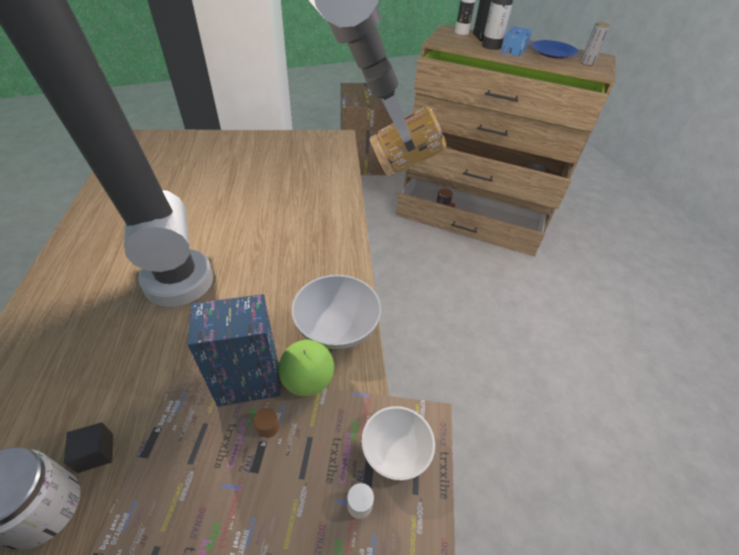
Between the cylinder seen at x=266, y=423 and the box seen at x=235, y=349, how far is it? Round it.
5 inches
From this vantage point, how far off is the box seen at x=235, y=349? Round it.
21 inches
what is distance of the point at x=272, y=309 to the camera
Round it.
29 inches
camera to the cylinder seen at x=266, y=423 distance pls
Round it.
23 inches
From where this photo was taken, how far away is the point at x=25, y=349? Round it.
26 inches
